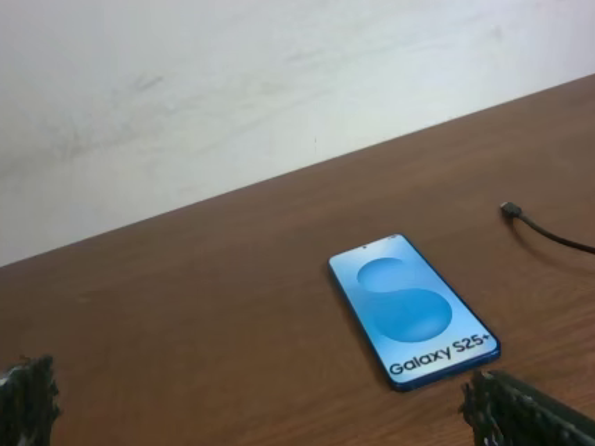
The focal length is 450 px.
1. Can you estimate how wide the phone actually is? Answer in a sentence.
It's about 7.5 cm across.
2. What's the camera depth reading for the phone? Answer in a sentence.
The phone sits about 30.5 cm away.
